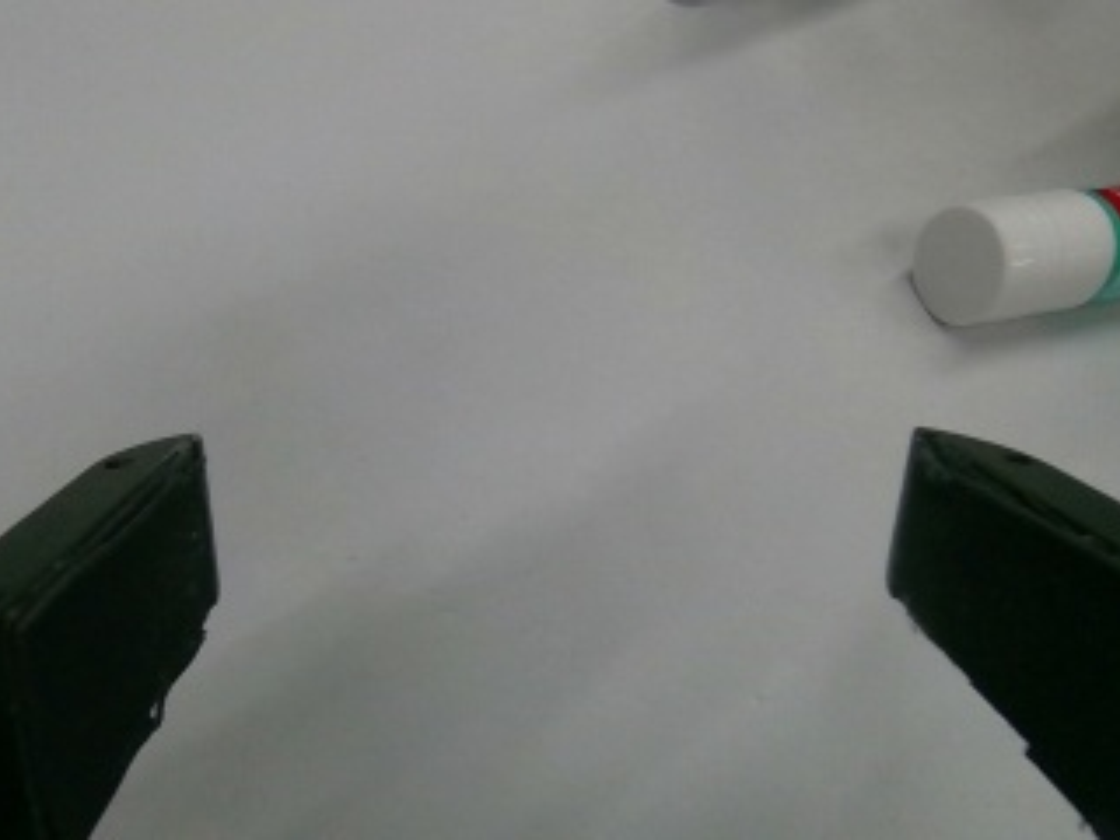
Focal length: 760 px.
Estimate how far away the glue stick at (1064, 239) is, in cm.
15.7
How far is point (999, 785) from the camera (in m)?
0.122
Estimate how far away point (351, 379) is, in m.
0.154
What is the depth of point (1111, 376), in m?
0.166
